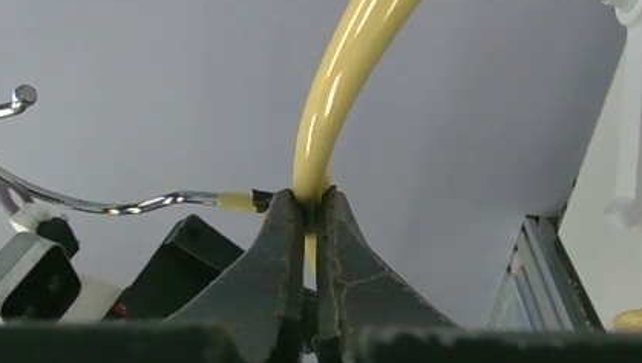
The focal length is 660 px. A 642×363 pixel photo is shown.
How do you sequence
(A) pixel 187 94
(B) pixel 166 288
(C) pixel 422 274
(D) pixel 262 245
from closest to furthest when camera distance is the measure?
(D) pixel 262 245 < (B) pixel 166 288 < (A) pixel 187 94 < (C) pixel 422 274

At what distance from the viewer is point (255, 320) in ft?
0.259

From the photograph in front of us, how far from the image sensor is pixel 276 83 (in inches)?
26.84

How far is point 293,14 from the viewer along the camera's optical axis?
25.22 inches

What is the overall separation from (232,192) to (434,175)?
227 millimetres

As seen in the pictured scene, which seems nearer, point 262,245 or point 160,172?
point 262,245

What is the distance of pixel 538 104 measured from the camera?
2.254 ft

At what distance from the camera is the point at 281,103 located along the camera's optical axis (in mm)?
693

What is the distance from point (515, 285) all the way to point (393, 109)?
25.1 centimetres

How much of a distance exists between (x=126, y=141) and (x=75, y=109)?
0.206 ft

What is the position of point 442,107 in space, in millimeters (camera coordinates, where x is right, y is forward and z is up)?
(127, 692, 78)

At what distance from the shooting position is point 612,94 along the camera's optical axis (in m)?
0.579

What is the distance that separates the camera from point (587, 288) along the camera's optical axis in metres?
0.589

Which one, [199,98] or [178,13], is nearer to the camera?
[178,13]

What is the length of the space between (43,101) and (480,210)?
496mm

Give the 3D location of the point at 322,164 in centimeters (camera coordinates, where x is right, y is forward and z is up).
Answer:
(0.0, 12.8, 0.3)

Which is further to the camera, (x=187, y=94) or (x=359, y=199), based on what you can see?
(x=359, y=199)

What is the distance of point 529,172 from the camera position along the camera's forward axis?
73.1 cm

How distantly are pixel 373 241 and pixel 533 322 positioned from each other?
7.79 inches

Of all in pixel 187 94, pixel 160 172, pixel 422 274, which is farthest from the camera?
pixel 422 274

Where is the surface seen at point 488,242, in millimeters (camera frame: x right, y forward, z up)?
(196, 787, -71)

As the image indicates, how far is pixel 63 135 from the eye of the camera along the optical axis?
0.722 m

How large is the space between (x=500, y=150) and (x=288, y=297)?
0.661m
